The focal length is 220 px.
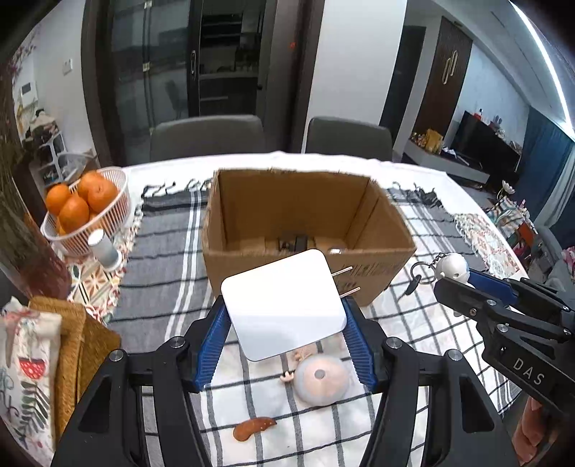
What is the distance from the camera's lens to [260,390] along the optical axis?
0.770 ft

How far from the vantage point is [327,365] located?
0.237 m

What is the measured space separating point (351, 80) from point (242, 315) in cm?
159.9

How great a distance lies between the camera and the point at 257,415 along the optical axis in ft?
0.694

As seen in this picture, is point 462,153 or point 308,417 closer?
point 308,417

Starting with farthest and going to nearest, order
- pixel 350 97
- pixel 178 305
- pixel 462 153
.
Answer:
pixel 462 153
pixel 350 97
pixel 178 305

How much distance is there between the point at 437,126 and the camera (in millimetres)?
2147

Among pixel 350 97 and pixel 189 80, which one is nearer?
pixel 189 80

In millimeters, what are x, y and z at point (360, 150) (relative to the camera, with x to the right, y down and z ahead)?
(283, -352, 746)

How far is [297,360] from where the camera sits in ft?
0.879

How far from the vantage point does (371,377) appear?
0.065 metres

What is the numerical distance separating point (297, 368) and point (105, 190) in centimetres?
44.5

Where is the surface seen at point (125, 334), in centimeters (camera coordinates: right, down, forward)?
(-23.9, 13.6, 24.8)

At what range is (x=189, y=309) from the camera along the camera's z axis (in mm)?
297

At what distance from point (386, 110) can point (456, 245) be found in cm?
297.9

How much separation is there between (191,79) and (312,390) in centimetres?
160.1

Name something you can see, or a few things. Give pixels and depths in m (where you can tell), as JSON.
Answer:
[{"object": "cardboard box", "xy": [251, 264]}, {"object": "white plug-in charger", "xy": [284, 303], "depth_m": 0.101}, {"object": "keyring", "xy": [420, 271]}, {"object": "small white cylinder", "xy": [104, 249], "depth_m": 0.288}]

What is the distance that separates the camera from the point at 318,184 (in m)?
0.313
